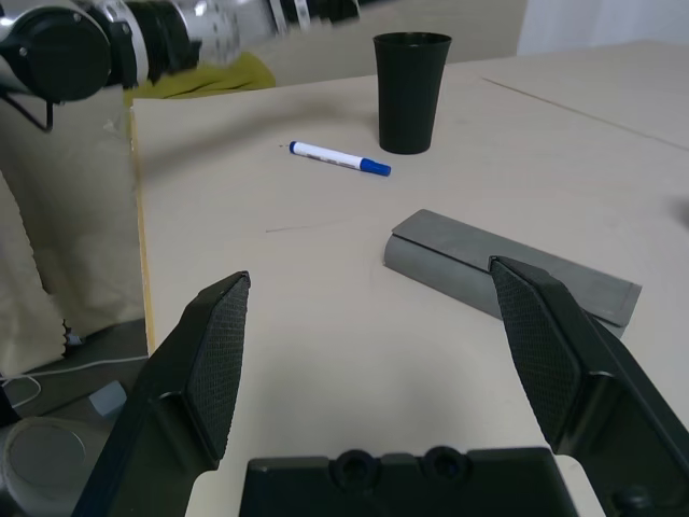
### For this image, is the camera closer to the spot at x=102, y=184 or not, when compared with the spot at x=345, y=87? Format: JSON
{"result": false}

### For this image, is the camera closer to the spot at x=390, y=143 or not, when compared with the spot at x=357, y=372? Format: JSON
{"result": false}

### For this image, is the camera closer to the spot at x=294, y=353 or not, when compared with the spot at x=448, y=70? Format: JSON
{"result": true}

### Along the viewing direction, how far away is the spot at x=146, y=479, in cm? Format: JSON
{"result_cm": 7.2}

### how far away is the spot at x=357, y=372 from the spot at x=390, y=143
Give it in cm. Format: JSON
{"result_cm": 30.4}

